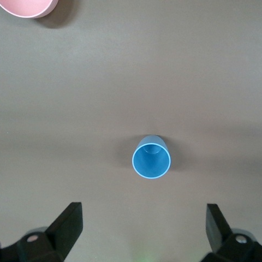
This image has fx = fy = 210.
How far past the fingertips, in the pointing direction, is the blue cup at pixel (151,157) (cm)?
I'd say 35.1 cm.
